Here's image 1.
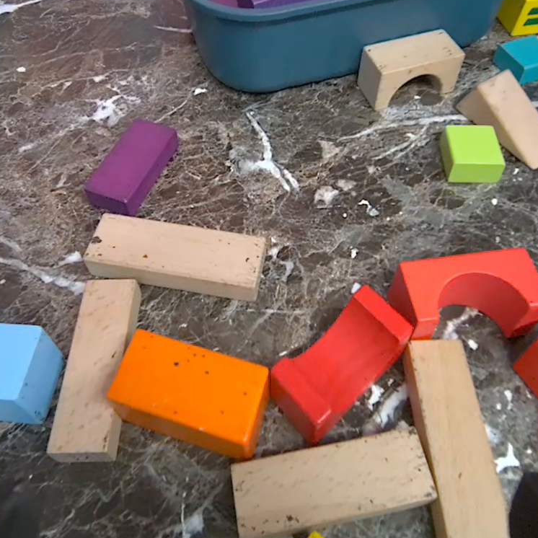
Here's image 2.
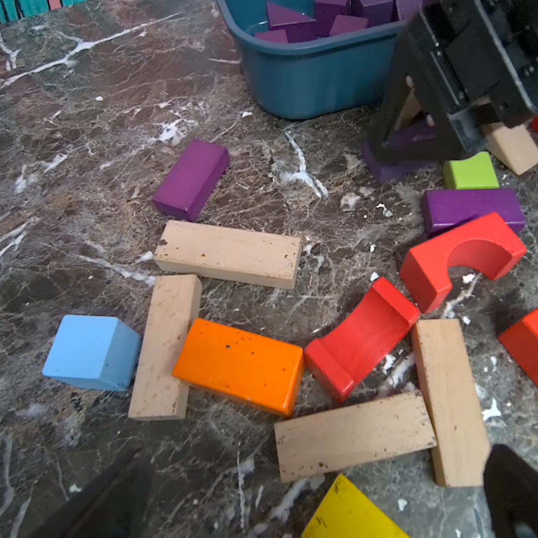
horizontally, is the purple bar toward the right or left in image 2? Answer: left
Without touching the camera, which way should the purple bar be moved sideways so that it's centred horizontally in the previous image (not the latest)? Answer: right
